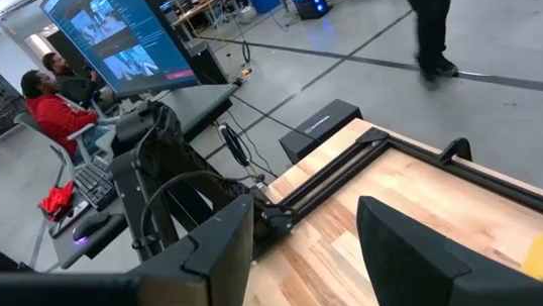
[request] What's the 3D distance the surface at column 321, row 160 to the surface at column 84, row 17?
A. 90 cm B. 51 cm
[reply] A.
[request] Tell me the distance from the viewpoint to the surface at column 457, row 12.
A. 501 cm B. 304 cm C. 185 cm D. 112 cm
[reply] B.
[request] The surface at column 321, row 160 or the surface at column 84, row 17: which one is farther away from the camera?
A. the surface at column 321, row 160 B. the surface at column 84, row 17
[reply] B.
[request] Is the surface at column 382, row 154 nearer than 200 cm to the camera or not?
A. Yes B. No
[reply] A.
[request] When you look at this photo, can you tell me which of the two, the surface at column 11, row 170 or the surface at column 372, row 138, is positioned farther away from the camera that took it?
A. the surface at column 372, row 138 B. the surface at column 11, row 170
[reply] B.
